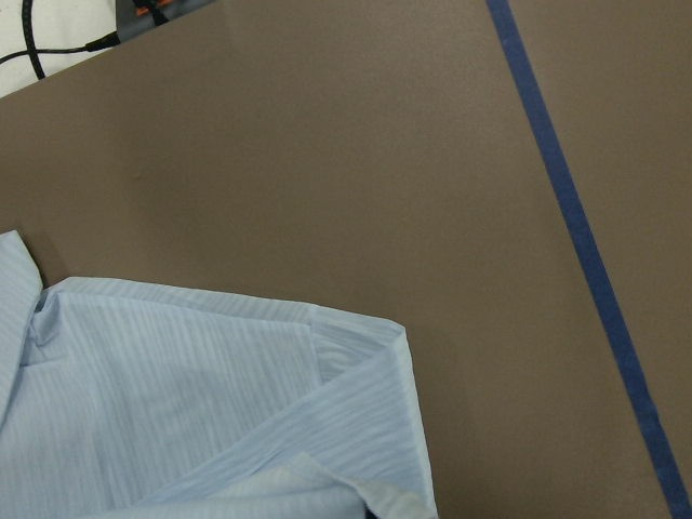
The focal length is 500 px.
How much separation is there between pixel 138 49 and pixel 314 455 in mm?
252

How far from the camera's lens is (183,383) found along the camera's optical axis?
27.4 cm

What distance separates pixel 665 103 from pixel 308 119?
18.0 cm

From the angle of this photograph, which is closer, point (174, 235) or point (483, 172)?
point (483, 172)

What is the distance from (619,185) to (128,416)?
0.286m

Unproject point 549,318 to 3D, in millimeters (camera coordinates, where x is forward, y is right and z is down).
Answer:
(246, 100, 30)

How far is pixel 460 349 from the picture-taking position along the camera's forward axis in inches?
9.93

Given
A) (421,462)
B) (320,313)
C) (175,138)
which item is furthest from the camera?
(175,138)

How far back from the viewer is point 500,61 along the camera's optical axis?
10.22 inches

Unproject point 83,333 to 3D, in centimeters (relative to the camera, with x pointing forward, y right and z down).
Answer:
(28.4, -15.0, 4.3)

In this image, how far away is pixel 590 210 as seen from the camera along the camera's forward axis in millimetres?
246

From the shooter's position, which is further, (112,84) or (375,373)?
(112,84)

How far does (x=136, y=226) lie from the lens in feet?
0.943

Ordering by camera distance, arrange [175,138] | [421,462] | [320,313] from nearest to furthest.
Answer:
[421,462]
[320,313]
[175,138]

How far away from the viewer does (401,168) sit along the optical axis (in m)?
0.264

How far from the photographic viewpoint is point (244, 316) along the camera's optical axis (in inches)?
10.66

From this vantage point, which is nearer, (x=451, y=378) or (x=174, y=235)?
(x=451, y=378)

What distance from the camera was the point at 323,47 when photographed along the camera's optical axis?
0.907ft

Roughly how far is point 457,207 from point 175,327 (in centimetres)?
16.6

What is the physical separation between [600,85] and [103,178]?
0.276 metres

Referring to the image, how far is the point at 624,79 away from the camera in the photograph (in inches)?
9.77

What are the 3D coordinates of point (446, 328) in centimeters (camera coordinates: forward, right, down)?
(25.4, 5.0, 3.6)

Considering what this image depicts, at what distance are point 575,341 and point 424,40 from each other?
0.173 metres
